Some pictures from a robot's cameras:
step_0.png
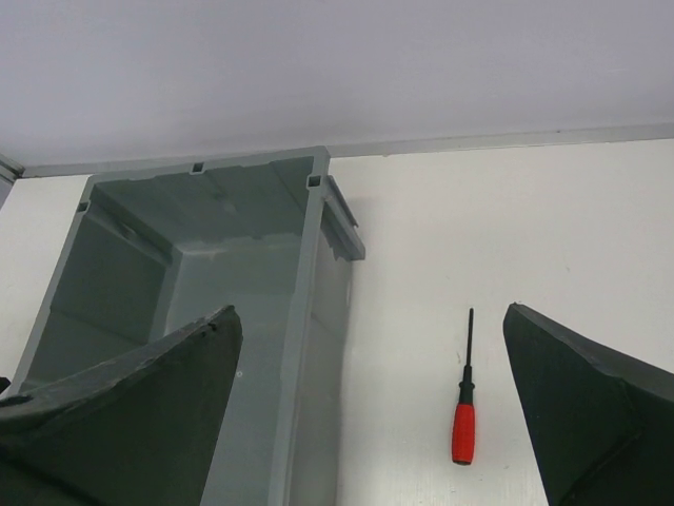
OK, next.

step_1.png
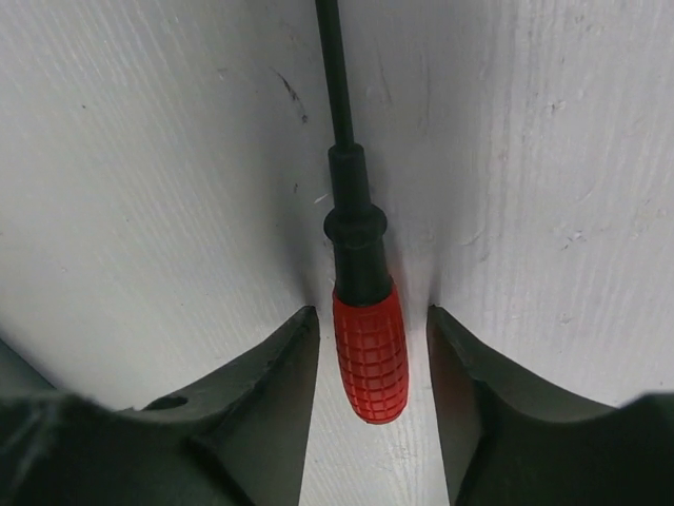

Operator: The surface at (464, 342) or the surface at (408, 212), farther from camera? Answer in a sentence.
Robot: Of the surface at (464, 342) and the surface at (408, 212), the more distant from the viewpoint is the surface at (408, 212).
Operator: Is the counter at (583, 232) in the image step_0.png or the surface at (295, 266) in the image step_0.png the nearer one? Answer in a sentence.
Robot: Weighing the counter at (583, 232) in the image step_0.png against the surface at (295, 266) in the image step_0.png for camera distance, the nearer is the counter at (583, 232) in the image step_0.png.
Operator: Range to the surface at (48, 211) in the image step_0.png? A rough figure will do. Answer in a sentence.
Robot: The surface at (48, 211) in the image step_0.png lies at roughly 0.81 m from the camera.
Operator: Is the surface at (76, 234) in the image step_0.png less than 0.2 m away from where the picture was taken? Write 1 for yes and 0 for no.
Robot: 0
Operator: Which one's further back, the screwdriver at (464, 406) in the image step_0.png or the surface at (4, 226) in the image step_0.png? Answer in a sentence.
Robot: In terms of distance to the camera, between the screwdriver at (464, 406) in the image step_0.png and the surface at (4, 226) in the image step_0.png the larger belongs to the surface at (4, 226) in the image step_0.png.
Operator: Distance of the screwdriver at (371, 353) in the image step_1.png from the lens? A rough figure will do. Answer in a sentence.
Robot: Measured from the camera, the screwdriver at (371, 353) in the image step_1.png is 0.13 m away.
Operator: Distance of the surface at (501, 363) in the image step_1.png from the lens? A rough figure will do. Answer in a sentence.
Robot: Along the camera's viewing axis, the surface at (501, 363) in the image step_1.png is 0.09 m out.
